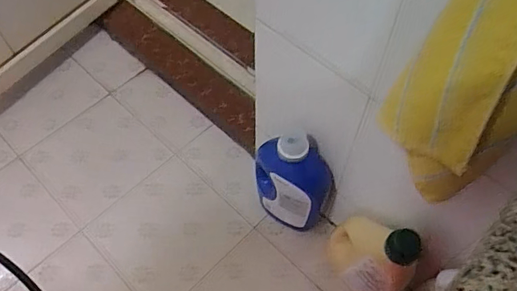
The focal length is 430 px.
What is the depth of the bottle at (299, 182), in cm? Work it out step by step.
Edge pixels: (296, 132), (296, 229)
True size ≈ 21.2 cm
Size in the image = 229 - 132 = 97 px
Depth = focal length · true size / size in the image = 430 · 21.2 / 97 = 94.0 cm
